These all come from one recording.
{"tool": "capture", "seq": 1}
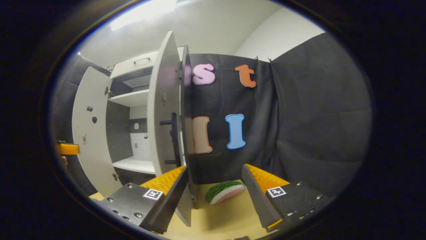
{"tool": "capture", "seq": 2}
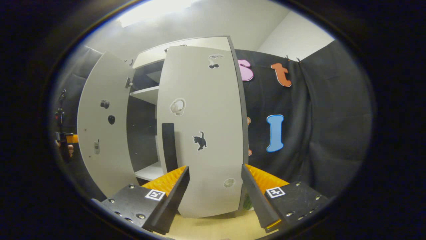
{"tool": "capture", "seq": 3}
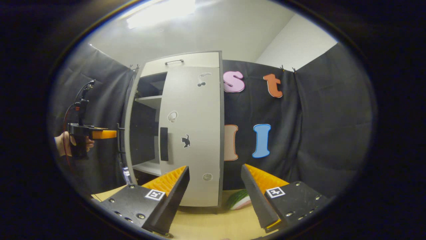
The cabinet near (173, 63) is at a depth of 19 in.
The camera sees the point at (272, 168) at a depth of 29 in.
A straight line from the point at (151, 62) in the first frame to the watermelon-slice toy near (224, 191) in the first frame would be 39 in long.
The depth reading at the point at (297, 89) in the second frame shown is 27 in.
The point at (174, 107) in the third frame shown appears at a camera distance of 17 in.
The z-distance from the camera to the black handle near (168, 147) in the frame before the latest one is 11 in.
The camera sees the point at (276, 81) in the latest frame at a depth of 33 in.
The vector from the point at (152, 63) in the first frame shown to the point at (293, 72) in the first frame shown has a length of 42 in.
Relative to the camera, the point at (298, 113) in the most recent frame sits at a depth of 30 in.
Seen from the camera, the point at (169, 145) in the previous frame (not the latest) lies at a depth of 11 in.
